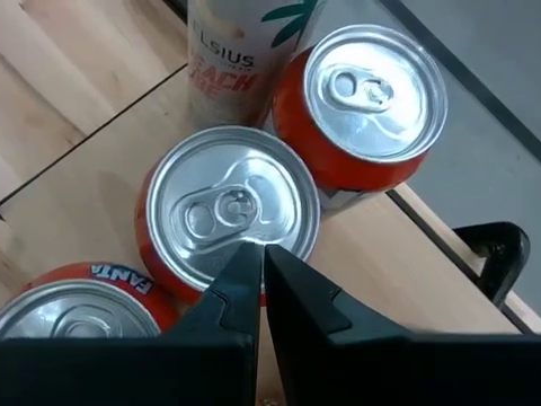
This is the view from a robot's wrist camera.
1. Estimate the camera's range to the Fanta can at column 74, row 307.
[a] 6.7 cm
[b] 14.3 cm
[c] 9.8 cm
c
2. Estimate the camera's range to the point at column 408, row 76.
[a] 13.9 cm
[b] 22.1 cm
a
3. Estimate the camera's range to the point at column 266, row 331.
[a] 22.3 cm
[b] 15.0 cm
a
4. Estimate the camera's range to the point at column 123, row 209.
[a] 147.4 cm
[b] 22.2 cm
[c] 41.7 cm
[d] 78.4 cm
b
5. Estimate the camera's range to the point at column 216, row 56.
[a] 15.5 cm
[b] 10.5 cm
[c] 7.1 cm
a
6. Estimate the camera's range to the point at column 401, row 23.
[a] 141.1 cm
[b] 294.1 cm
a
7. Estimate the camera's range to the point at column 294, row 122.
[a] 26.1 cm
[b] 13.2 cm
b
